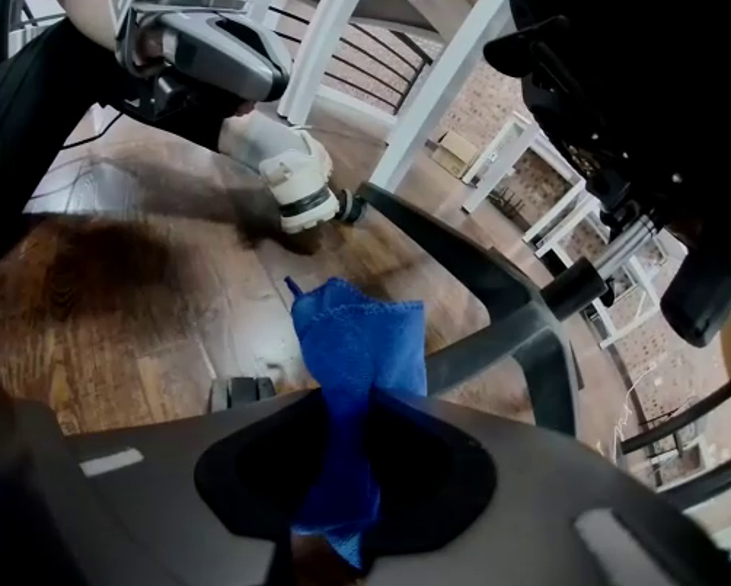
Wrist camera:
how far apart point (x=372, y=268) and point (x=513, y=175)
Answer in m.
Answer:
2.446 metres or so.
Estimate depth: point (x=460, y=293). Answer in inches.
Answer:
It's 19.4 inches away.
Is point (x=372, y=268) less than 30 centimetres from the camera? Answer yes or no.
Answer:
no
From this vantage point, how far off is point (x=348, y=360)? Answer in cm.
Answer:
Maybe 10.3 centimetres.
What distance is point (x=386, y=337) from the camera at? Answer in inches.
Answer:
Roughly 4.4 inches from the viewpoint.
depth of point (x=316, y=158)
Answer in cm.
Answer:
28.5 centimetres.
